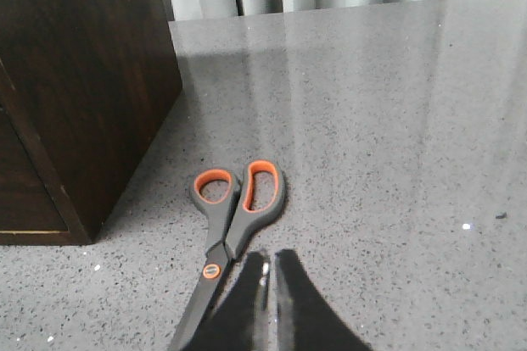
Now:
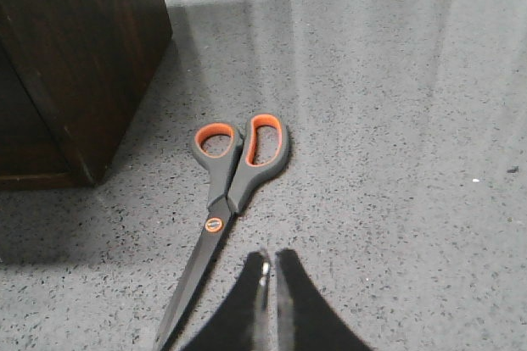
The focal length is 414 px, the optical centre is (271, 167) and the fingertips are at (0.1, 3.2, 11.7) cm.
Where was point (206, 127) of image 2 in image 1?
[205, 173]
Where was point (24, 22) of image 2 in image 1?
[28, 89]
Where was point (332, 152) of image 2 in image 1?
[326, 197]
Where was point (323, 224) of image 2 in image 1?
[319, 270]
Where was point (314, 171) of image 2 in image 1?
[309, 217]
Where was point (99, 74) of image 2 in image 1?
[103, 127]
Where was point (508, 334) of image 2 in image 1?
out of view
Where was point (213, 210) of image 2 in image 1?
[210, 256]
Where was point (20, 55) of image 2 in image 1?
[24, 118]
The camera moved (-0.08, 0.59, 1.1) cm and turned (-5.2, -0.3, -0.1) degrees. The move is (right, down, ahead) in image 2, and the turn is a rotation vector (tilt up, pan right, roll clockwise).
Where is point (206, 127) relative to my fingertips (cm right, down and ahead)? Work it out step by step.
Match in image 1: (205, 173)
Lens distortion: small
Without the rotation = (205, 173) rotated by (5.2, 0.3, 0.1) degrees = (207, 135)
Shift in y = 135 - 127 = 8 px, too small to triangulate
Depth ≈ 33.5 cm
Right of the camera = (x - centre x) * depth / focal length = (206 - 271) * 33.5 / 414 = -5.3 cm
Down from the camera = (y - centre y) * depth / focal length = (127 - 167) * 33.5 / 414 = -3.2 cm
From the fingertips = (right, down, depth) - fingertips = (-5.3, -3.2, 33.5) - (0.1, 3.2, 11.7) = (-5.4, -6.4, 21.8) cm
Would closing now pinch that exact spot? no
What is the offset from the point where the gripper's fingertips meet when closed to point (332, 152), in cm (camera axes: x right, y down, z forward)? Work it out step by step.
Match in image 1: (326, 197)
Lens distortion: small
Without the rotation = (326, 197) rotated by (5.2, 0.3, 0.1) degrees = (328, 159)
Shift in y = 159 - 152 = 7 px, too small to triangulate
Depth ≈ 31.5 cm
Right of the camera = (x - centre x) * depth / focal length = (332 - 271) * 31.5 / 414 = 4.6 cm
Down from the camera = (y - centre y) * depth / focal length = (152 - 167) * 31.5 / 414 = -1.1 cm
From the fingertips = (right, down, depth) - fingertips = (4.6, -1.1, 31.5) - (0.1, 3.2, 11.7) = (4.5, -4.3, 19.8) cm
Would closing now pinch that exact spot? no
